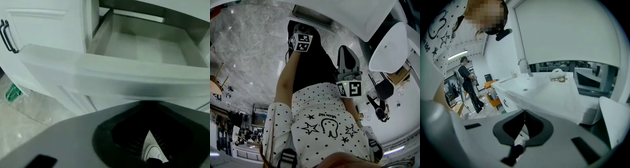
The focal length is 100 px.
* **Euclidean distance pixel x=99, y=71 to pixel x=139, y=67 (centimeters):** 3.5
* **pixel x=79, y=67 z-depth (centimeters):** 9.3
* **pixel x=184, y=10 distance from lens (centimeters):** 9.4
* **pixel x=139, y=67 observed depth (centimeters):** 8.4
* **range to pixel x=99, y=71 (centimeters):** 8.9
